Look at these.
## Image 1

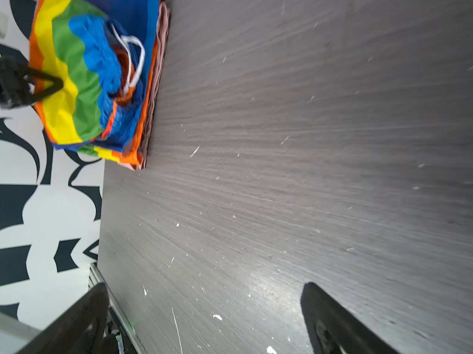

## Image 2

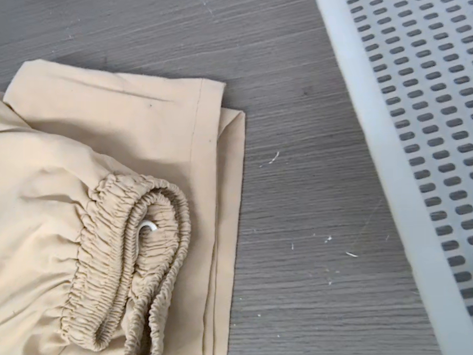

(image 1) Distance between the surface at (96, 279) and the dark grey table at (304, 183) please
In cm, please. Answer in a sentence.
In the real scene, the surface at (96, 279) and the dark grey table at (304, 183) are separated by 68 cm, point to point.
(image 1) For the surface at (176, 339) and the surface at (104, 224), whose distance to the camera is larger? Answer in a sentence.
Looking at the surface at (176, 339) and the surface at (104, 224), the one further back is the surface at (104, 224).
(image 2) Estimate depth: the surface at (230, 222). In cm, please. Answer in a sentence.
The camera sees the surface at (230, 222) at a depth of 27 cm.
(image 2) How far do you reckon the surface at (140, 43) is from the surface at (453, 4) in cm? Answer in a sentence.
The real-world distance between the surface at (140, 43) and the surface at (453, 4) is approximately 27 cm.
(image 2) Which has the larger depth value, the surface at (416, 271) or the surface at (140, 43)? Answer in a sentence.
For the surface at (416, 271) versus the surface at (140, 43), the deeper object is the surface at (140, 43).
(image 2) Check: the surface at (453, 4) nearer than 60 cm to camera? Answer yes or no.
Yes
